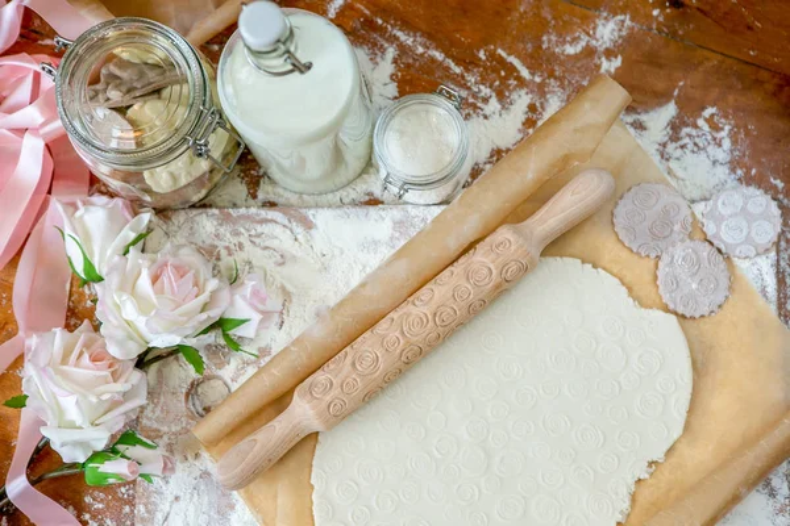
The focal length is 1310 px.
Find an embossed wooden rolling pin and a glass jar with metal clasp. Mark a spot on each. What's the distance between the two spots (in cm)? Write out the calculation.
Embossed wooden rolling pin: pixel (415, 328), depth ≈ 100.9 cm
Glass jar with metal clasp: pixel (145, 112), depth ≈ 99.7 cm
Difference in the image plane ≈ 26.3 cm
Depth difference = 100.9 − 99.7 = 1.2 cm
Straight-line distance = √(difference in the image plane² + depth difference²) = √(26.3² + 1.2²) = 26.3 cm
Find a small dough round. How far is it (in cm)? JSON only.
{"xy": [652, 218], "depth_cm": 105.6}
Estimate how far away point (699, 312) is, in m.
1.043
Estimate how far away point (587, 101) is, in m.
1.049
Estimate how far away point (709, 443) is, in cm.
102.9
